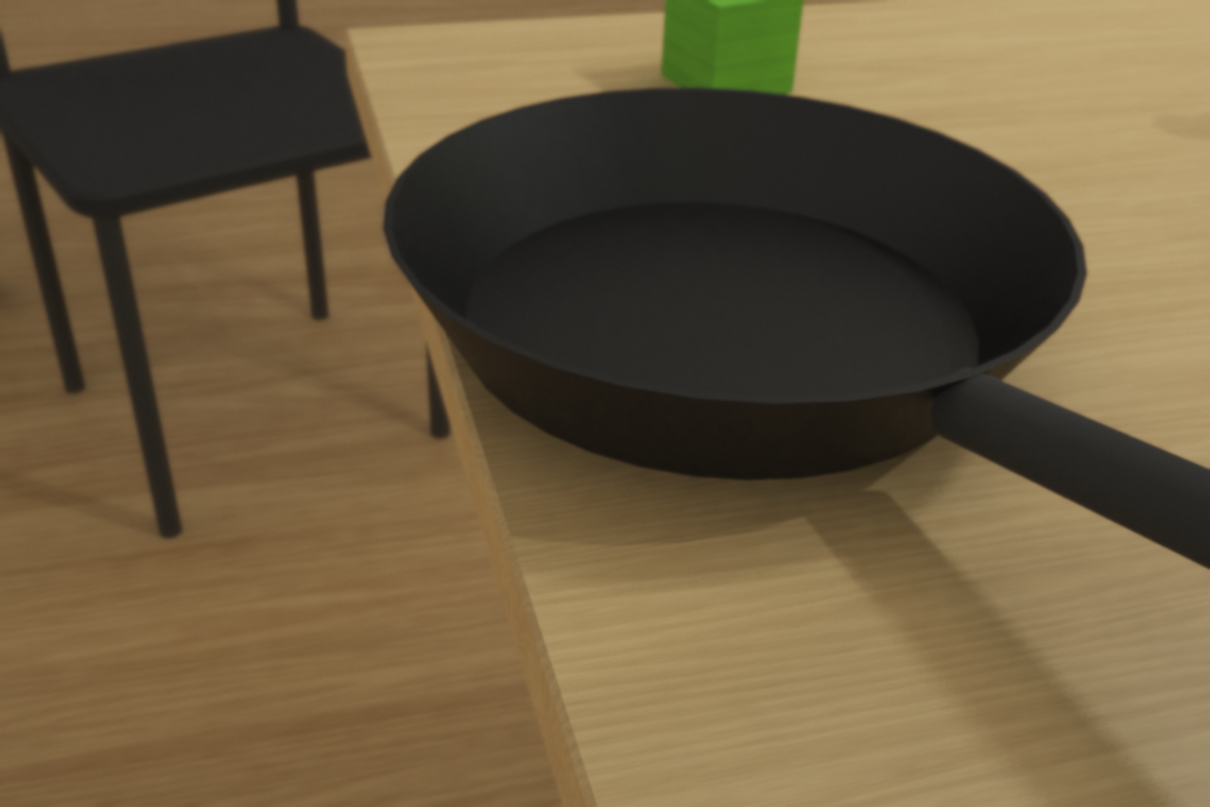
For the spot at pixel (x=757, y=513) versus the spot at pixel (x=879, y=297), the deeper object is the spot at pixel (x=879, y=297).
The direct distance between the spot at pixel (x=860, y=126) and the pan at (x=766, y=293) works out to 9.8 cm.
The distance separating the spot at pixel (x=879, y=297) and the spot at pixel (x=408, y=298) is roughly 164.1 cm.
The image puts the spot at pixel (x=860, y=126) at a depth of 52.5 cm.
The spot at pixel (x=1183, y=142) is at a depth of 62.8 cm.
